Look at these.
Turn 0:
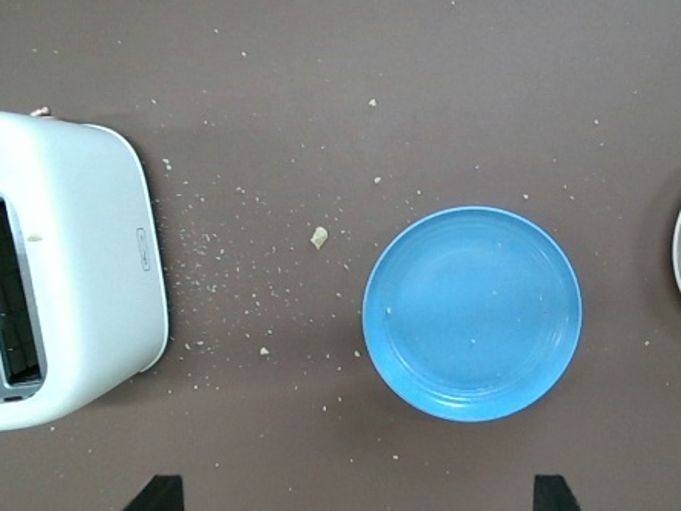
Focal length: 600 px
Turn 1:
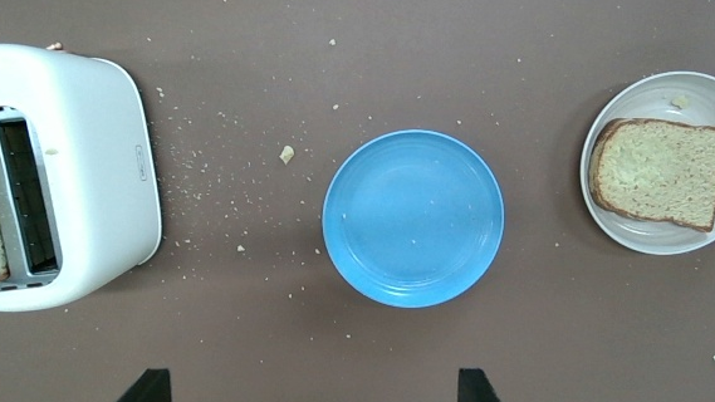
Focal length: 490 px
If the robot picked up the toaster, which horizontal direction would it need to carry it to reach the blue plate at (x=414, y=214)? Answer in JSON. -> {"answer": "right"}
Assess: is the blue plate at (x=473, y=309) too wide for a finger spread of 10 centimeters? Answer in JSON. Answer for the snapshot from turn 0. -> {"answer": true}
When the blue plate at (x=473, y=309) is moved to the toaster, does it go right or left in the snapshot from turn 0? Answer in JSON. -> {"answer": "left"}
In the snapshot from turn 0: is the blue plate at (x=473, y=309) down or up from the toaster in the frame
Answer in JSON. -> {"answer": "down"}
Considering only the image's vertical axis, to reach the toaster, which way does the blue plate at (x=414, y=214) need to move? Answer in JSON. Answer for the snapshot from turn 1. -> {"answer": "up"}
